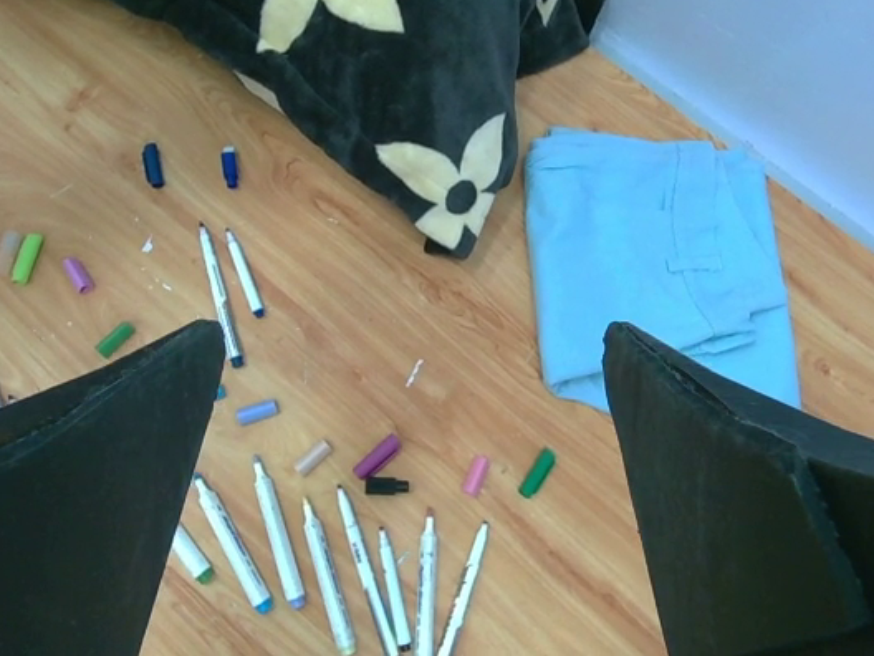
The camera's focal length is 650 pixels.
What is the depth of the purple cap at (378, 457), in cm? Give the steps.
True size ≈ 4.0 cm
Endpoints: (358, 476), (398, 440)
Size in pixels = √((398 - 358)² + (476 - 440)²) = 54 px
Distance = focal length · true size / size in pixels = 650 · 4.0 / 54 = 48.1 cm
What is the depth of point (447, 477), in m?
0.514
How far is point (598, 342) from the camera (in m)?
0.547
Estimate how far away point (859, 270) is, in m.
0.652
